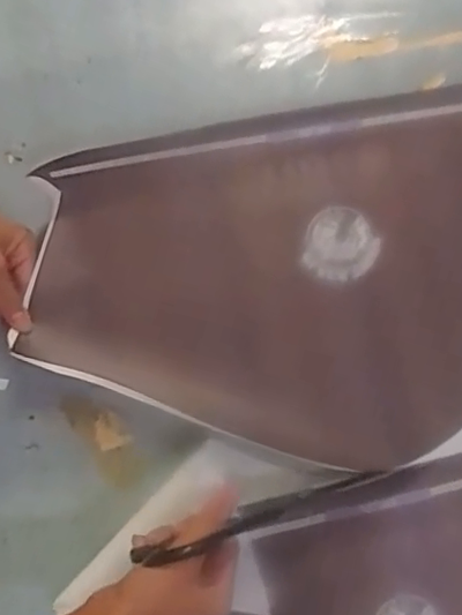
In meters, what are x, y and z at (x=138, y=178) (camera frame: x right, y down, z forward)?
(-0.078, -0.116, 0.573)

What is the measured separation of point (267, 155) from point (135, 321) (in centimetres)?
18.5

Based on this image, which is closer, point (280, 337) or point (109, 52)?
point (280, 337)

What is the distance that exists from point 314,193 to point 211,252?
0.10 m

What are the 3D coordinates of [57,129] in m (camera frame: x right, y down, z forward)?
(-0.157, -0.167, 0.611)

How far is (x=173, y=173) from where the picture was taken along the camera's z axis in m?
0.57

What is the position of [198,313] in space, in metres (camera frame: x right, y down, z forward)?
(-0.025, 0.002, 0.562)

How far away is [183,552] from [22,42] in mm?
485

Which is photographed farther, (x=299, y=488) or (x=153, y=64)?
(x=153, y=64)

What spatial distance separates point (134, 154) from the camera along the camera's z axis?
571 millimetres

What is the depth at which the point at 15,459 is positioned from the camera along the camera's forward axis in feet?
1.87

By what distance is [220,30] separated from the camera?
2.025ft

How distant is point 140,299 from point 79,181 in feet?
0.38

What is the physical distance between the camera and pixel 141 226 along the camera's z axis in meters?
0.57

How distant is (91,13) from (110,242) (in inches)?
9.53

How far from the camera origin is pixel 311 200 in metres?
0.56

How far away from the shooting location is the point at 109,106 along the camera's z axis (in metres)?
0.61

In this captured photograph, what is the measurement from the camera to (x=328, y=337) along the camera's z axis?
0.55 metres

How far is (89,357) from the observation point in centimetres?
55.1
